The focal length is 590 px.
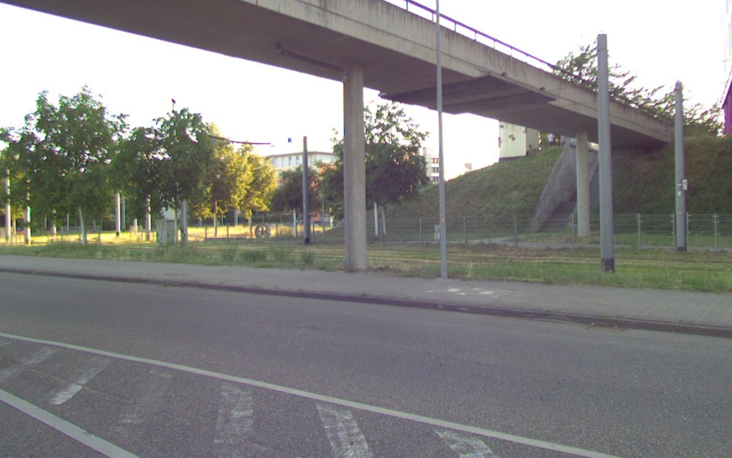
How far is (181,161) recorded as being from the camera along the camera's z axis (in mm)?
22661

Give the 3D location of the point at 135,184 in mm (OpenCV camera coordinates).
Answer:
(-9140, -1730, 23449)

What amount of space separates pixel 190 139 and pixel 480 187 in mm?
25033

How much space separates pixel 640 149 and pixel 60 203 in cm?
3524

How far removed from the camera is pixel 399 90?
20.9 meters

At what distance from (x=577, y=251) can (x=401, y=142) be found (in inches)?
634

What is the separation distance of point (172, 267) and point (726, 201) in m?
27.9

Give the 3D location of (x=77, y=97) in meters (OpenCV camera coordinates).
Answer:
(-13.50, -5.97, 27.60)

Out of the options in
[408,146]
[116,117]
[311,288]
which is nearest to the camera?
[311,288]

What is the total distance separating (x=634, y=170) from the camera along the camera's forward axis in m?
36.9

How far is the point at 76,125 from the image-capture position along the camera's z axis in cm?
2642

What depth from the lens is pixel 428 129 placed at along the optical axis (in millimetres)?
35241

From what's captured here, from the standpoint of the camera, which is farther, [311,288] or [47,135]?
[47,135]

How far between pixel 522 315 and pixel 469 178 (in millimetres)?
37264

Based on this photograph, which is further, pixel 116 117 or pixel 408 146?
pixel 408 146

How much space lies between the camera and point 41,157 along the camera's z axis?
88.9 ft

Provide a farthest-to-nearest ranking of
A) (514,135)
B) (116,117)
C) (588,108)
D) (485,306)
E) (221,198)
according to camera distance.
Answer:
(221,198) > (514,135) > (116,117) > (588,108) > (485,306)

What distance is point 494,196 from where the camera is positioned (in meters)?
42.3

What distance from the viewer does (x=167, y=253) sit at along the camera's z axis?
2396 centimetres

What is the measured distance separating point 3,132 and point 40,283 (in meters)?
13.8

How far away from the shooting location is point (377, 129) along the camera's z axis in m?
33.6

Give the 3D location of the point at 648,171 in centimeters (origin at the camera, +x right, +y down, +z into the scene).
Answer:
(1757, -346, 3665)
